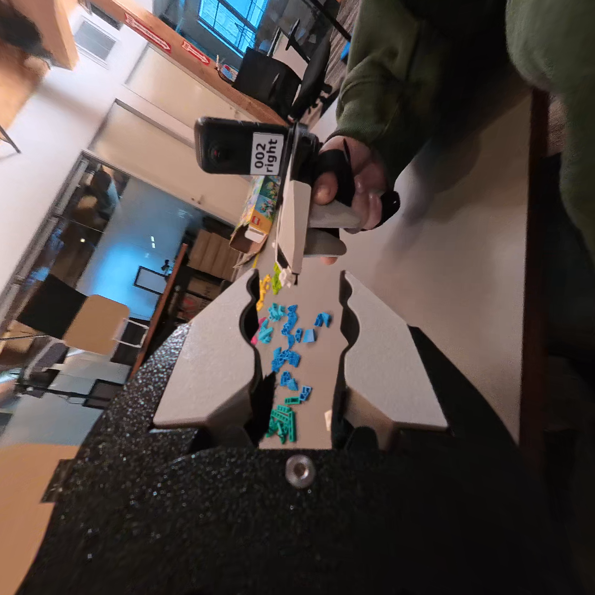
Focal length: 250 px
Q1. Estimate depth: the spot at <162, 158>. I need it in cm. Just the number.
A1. 386.1

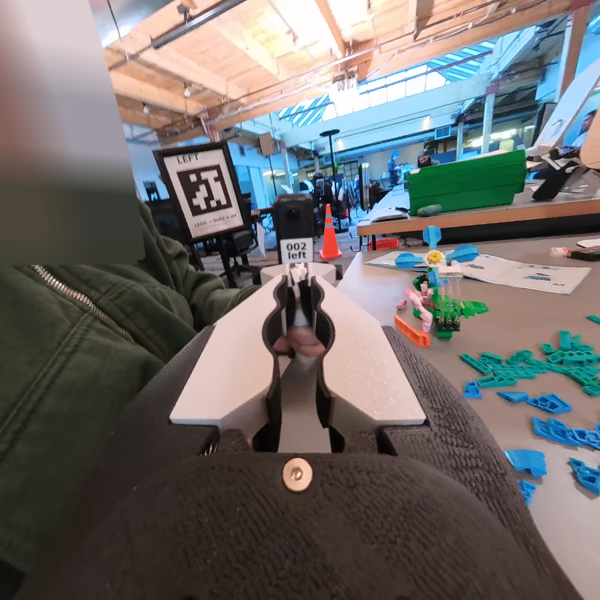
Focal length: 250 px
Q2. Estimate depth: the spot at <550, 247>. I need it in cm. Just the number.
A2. 55.1

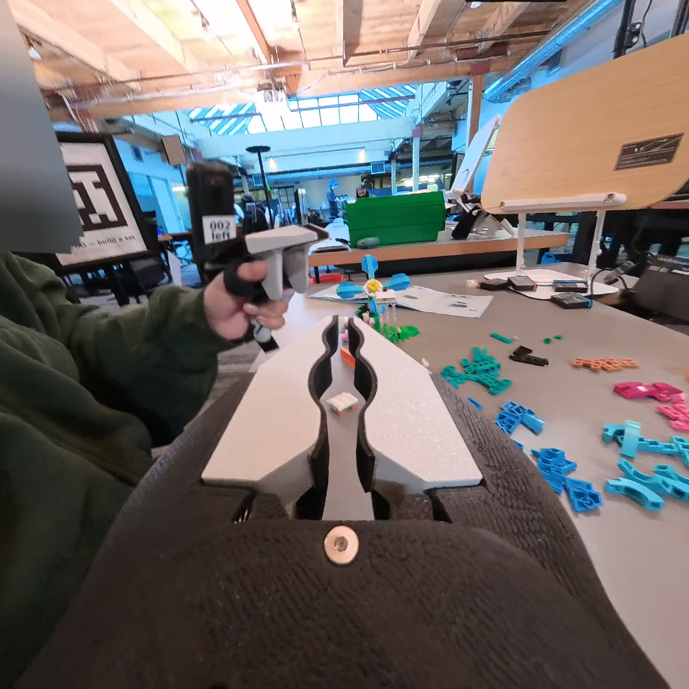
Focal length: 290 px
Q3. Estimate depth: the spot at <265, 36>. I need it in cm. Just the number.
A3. 451.2

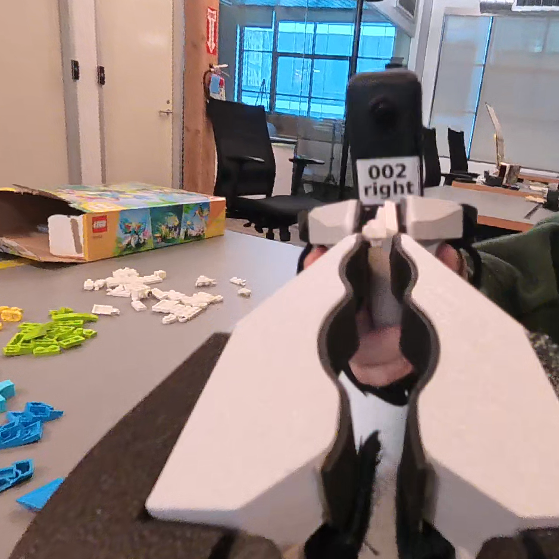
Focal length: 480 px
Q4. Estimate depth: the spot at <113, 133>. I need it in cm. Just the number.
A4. 494.7

